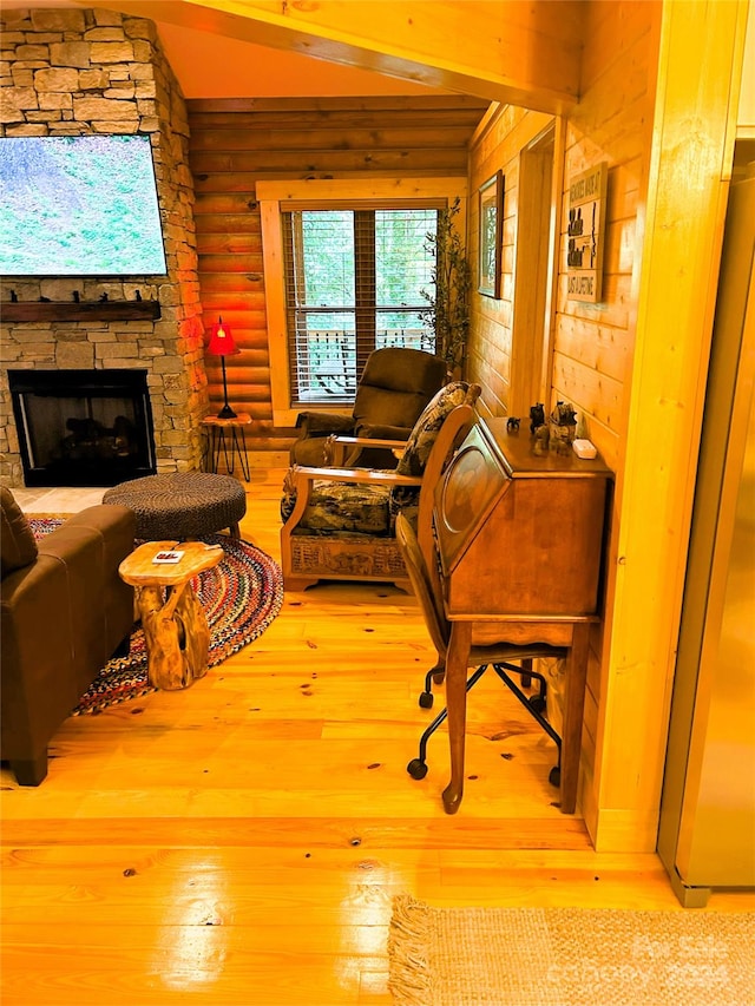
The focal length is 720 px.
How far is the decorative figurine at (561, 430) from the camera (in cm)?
209.0
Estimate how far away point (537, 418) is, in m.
2.242
